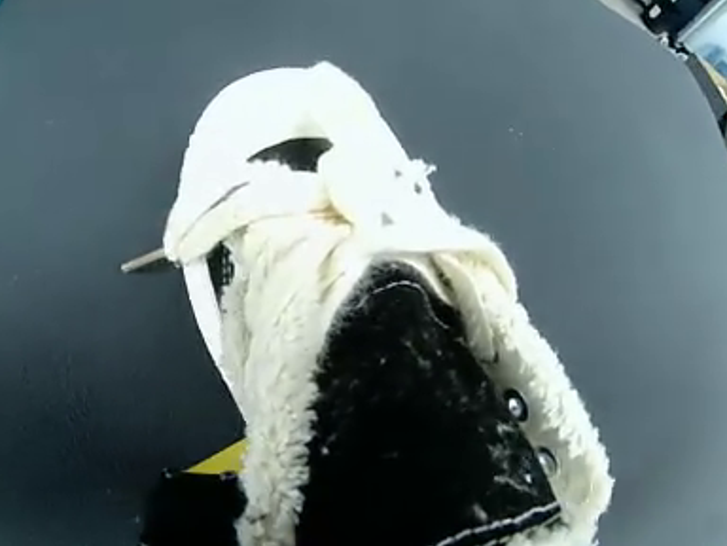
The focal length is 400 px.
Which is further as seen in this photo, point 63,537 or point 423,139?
point 423,139

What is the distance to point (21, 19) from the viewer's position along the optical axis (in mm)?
163

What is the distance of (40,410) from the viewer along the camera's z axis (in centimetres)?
12.6

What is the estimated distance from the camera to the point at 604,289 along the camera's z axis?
21.9 cm

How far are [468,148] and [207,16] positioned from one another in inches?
6.82

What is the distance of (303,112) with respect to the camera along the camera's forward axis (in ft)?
0.478

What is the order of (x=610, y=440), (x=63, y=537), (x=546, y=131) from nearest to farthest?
(x=63, y=537) < (x=610, y=440) < (x=546, y=131)

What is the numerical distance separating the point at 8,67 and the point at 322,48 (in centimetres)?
20.5

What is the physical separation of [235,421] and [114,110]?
0.167 m

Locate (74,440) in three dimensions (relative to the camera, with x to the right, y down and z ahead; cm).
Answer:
(-12.1, 7.3, 12.8)

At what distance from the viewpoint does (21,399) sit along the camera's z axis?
12.4 cm

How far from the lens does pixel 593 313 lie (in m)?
0.212

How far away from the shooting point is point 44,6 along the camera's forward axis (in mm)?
170

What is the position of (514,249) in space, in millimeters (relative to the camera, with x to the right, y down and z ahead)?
(81, -13, 204)

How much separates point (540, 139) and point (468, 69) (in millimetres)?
63

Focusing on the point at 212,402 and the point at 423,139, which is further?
the point at 423,139

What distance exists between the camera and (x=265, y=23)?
202 millimetres

